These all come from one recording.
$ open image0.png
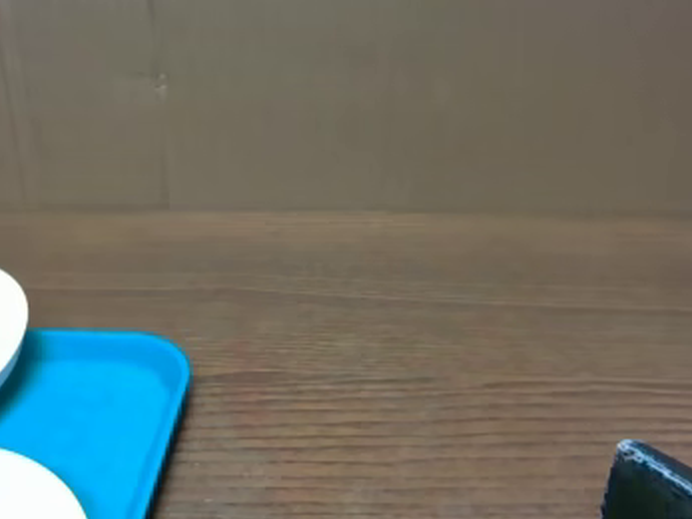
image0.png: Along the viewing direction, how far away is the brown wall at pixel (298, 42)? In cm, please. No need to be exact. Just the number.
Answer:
56
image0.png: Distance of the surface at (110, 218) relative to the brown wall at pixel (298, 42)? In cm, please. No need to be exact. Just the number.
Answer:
24
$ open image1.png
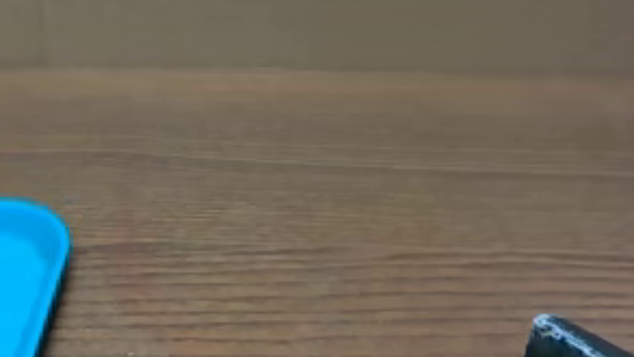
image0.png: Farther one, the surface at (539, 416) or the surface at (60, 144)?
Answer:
surface at (60, 144)
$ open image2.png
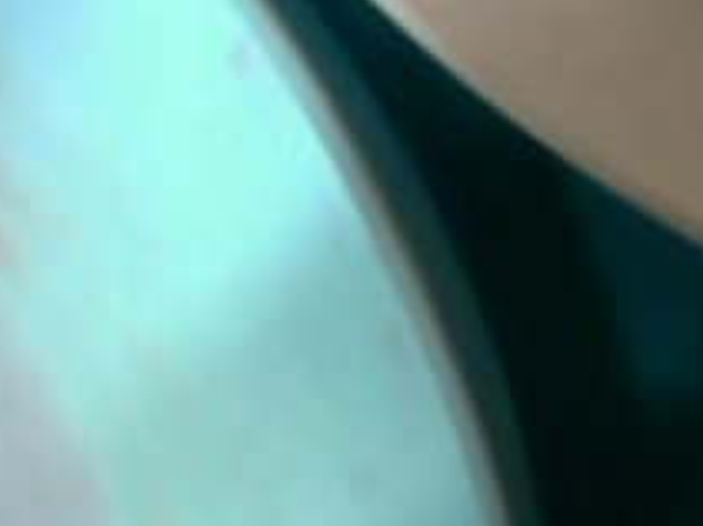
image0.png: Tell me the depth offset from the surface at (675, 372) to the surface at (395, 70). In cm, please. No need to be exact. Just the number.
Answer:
15
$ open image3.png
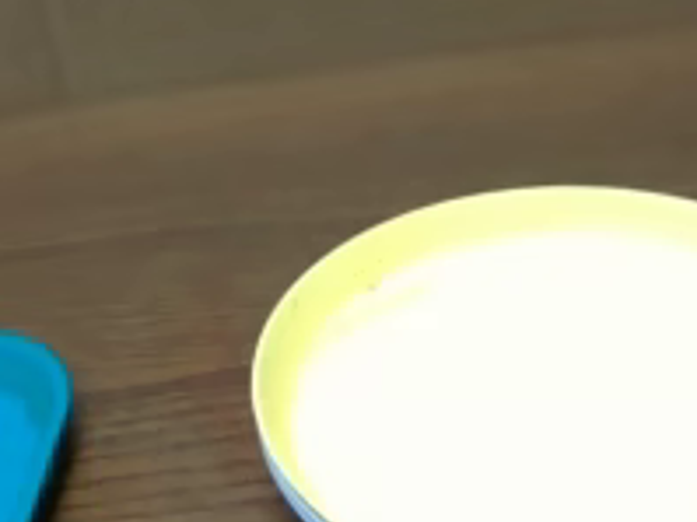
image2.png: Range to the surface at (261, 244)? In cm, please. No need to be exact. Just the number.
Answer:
10
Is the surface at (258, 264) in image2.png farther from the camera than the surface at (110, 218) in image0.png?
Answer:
no
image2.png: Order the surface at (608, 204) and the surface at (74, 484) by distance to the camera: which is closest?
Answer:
surface at (608, 204)
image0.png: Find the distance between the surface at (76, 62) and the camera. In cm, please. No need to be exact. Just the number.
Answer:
57
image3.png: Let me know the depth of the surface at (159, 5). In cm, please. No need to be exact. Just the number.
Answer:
60
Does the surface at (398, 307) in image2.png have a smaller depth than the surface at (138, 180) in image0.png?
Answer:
yes
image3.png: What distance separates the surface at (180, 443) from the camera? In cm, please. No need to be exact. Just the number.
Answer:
38
